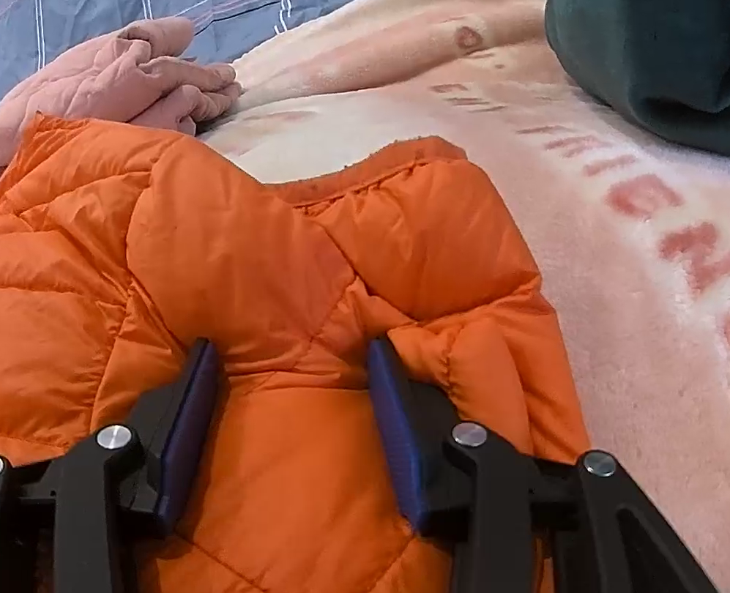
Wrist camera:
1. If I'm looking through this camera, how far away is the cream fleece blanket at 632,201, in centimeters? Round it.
Close to 14 cm.
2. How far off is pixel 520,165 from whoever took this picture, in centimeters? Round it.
Somewhere near 18 cm.
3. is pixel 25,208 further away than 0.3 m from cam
no
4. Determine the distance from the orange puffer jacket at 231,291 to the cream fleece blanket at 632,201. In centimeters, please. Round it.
Best guess: 14 cm.
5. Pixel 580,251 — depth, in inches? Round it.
It's about 5 in away.
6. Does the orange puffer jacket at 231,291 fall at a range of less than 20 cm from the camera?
yes
